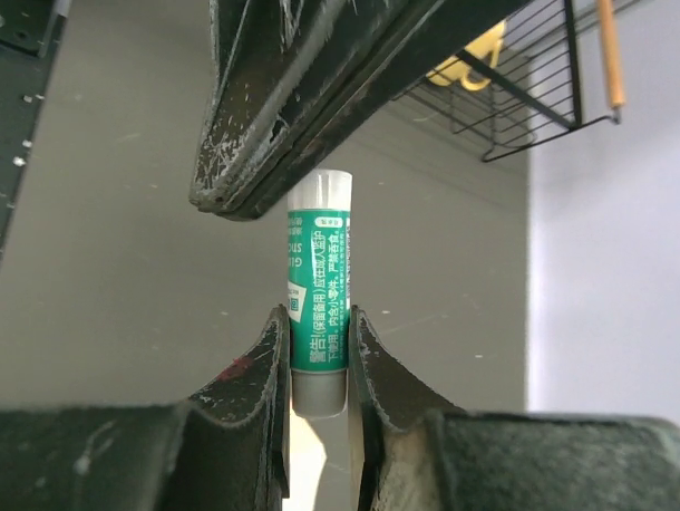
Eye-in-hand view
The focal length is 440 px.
Measured from the camera, is the green-and-white glue stick seen at (318, 285) farther than the spot at (105, 96)?
No.
How far do you reckon the spot at (105, 96) is from the green-and-white glue stick seen at (318, 285)?
From the spot at (105, 96) to the green-and-white glue stick seen at (318, 285) it is 38.4 cm.
For the log: distance between the spot at (659, 180) and the spot at (517, 89)?
The distance separating the spot at (659, 180) and the spot at (517, 89) is roughly 29.4 cm.
Report the depth value at the spot at (517, 89).
The distance between the camera and the spot at (517, 89) comes out to 52.6 cm.
am i right that the spot at (628, 176) is further from camera than the spot at (259, 441)
Yes.
